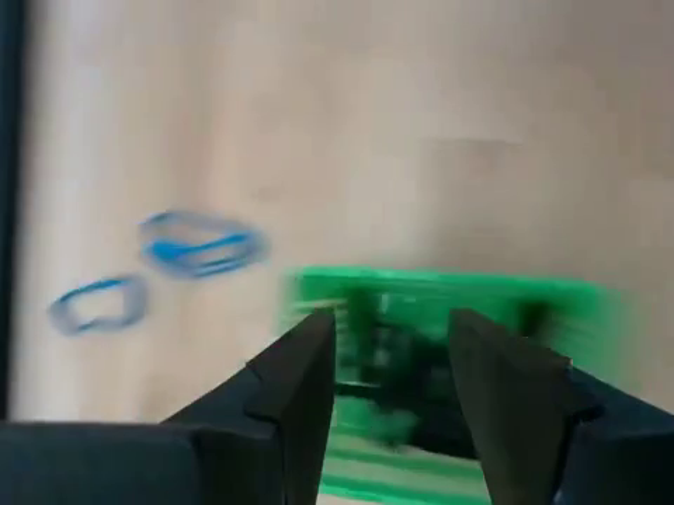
For the hand to aim right at the green basket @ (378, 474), up or down according to its camera?
Down.
Quick one: depth of the green basket?
24 centimeters.
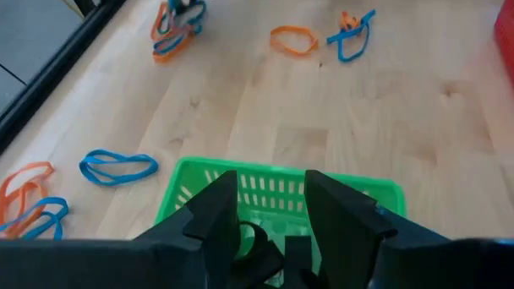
Quick one: depth of the green basket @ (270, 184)?
20 centimeters.
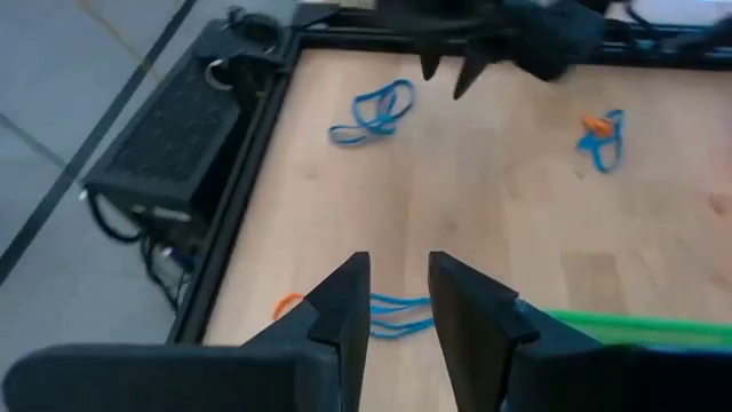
Quick one: depth of the green basket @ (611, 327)?
25 centimeters.
